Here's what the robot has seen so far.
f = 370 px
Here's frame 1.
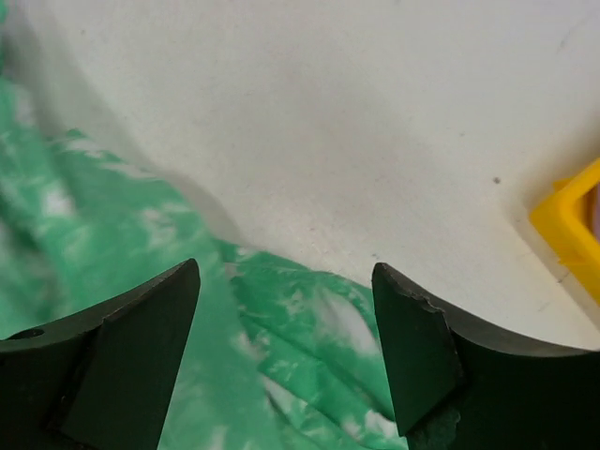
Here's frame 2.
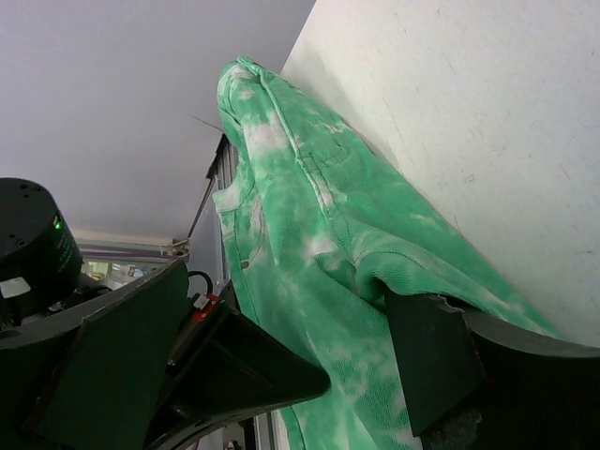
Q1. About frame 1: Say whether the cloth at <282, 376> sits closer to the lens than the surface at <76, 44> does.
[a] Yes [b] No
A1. a

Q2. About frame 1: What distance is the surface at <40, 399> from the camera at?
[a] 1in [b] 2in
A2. b

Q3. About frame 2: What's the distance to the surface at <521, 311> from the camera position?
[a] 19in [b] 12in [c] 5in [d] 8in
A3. c

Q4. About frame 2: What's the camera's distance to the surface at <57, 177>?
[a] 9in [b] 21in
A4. b

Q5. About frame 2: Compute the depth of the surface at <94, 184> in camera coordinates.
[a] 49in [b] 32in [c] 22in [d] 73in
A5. c

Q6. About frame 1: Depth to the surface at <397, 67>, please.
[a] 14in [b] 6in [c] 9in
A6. a

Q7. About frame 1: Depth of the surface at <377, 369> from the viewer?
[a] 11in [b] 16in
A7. a

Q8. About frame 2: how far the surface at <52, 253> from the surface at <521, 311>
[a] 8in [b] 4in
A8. a

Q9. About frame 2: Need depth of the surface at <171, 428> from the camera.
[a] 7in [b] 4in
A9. a

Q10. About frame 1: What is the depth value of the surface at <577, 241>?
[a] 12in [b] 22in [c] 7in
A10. a

